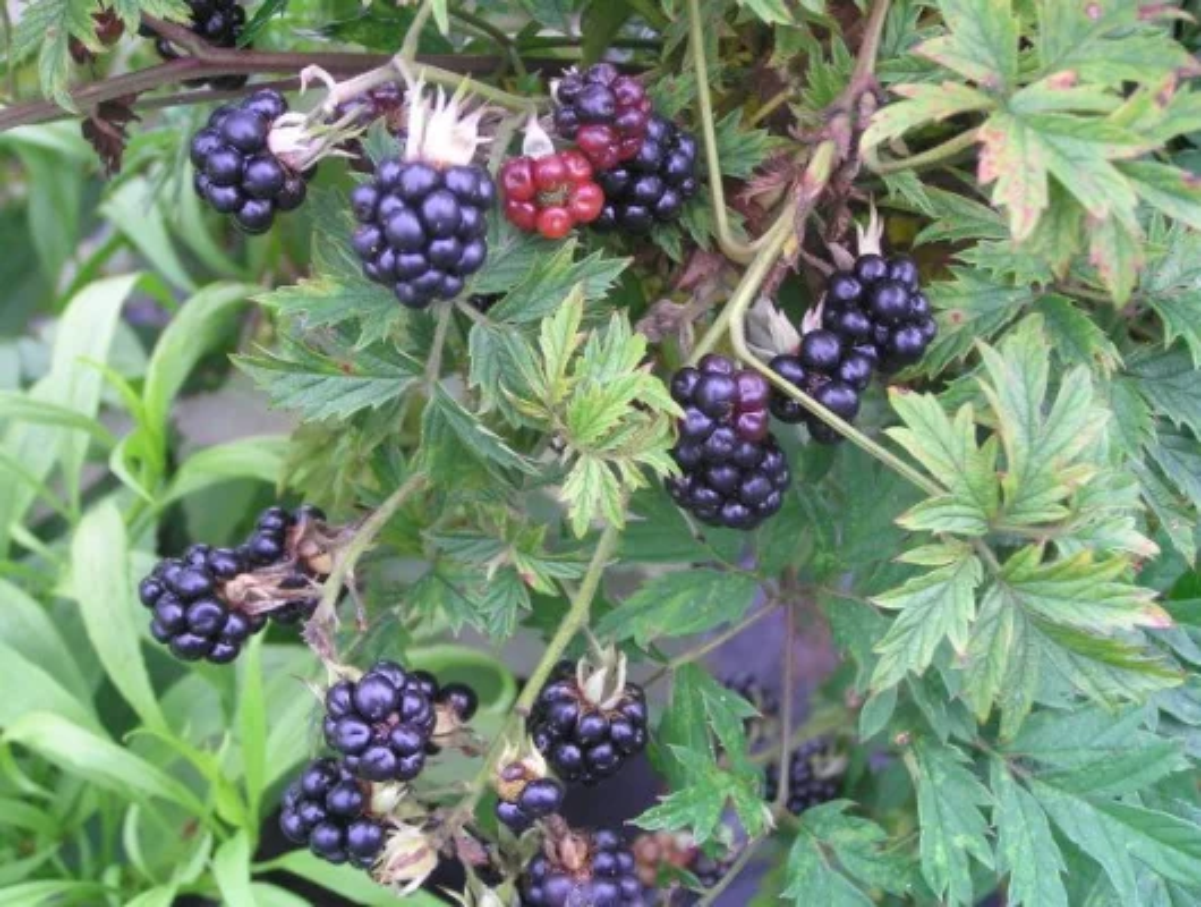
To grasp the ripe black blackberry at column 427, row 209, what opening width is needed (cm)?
2.0
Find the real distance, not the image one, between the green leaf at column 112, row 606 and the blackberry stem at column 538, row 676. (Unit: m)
0.163
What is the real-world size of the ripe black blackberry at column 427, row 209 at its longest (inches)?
1.2
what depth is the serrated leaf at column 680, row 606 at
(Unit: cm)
36.2
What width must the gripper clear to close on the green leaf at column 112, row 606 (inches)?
0.5
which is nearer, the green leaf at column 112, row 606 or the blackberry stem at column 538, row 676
blackberry stem
